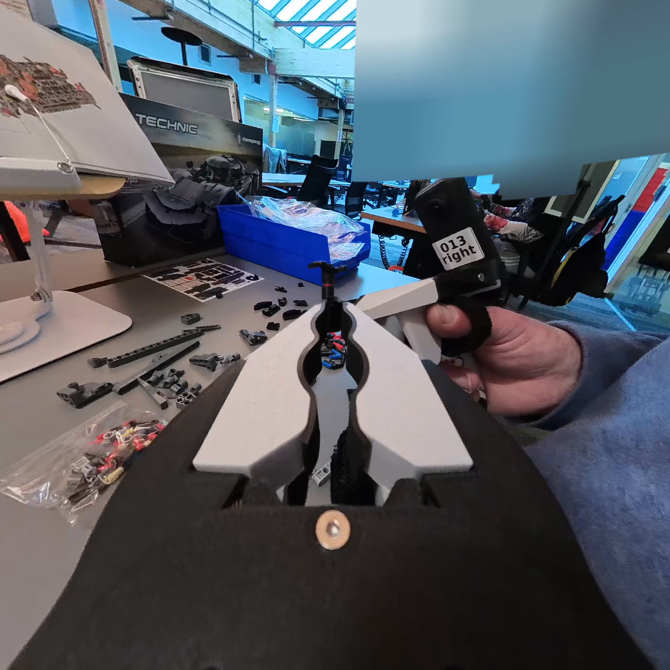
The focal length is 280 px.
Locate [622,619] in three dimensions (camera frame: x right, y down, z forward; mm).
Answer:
(125, 124, 123)

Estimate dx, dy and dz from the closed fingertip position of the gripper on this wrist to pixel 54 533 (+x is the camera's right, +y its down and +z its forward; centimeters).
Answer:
(-17.4, 13.8, 2.3)

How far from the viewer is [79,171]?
30.3cm

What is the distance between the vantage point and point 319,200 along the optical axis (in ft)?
8.613

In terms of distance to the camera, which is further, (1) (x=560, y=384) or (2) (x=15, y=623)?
(1) (x=560, y=384)

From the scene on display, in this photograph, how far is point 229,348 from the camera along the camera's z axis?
14.06 inches

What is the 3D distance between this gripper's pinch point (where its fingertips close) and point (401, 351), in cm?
6.1

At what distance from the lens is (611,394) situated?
196mm

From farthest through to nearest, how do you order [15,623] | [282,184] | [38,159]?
[282,184] → [38,159] → [15,623]

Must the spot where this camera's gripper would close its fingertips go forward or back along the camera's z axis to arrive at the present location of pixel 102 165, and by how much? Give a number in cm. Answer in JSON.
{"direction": "forward", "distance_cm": 16.5}

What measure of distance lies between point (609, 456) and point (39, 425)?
15.82 inches

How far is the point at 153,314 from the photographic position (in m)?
0.400

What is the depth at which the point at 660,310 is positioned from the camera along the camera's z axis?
312.4 centimetres

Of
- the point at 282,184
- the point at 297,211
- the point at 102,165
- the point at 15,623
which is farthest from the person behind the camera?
the point at 282,184

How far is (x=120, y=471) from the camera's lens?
20.8 cm

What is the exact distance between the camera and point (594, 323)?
2742 mm

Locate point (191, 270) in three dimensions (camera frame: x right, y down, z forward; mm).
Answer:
(-279, -125, 548)

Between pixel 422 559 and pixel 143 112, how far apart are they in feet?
2.135

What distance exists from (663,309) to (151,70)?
4753 millimetres

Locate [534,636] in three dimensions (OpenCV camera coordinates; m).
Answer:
(0.027, 0.041, 0.038)

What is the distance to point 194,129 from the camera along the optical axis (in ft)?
1.754

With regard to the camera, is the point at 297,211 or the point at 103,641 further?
the point at 297,211

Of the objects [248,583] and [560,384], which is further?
[560,384]

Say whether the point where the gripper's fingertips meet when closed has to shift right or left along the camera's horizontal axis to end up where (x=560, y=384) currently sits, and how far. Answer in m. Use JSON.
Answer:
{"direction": "right", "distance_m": 0.175}

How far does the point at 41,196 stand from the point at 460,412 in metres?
0.406

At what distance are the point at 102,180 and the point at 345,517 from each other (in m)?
0.429

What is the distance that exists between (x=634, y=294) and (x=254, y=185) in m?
4.382
